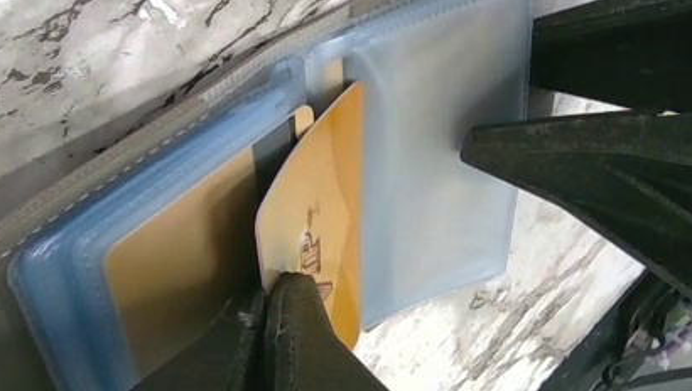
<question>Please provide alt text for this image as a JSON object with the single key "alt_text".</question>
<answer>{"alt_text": "Black gripper fingers handling a gold-coloured card at an open card holder with clear plastic sleeves."}</answer>
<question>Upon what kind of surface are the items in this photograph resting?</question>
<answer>A white and grey marble-patterned surface</answer>
<question>Length of the straight line joining the gold VIP card seen at column 321, row 189 and point column 81, row 386, in m?</question>
<answer>~0.063 metres.</answer>
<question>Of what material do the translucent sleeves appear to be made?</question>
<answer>The translucent sleeves appear to be made of flexible plastic.</answer>
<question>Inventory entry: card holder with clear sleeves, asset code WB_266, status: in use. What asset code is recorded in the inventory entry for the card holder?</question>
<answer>WB_266</answer>
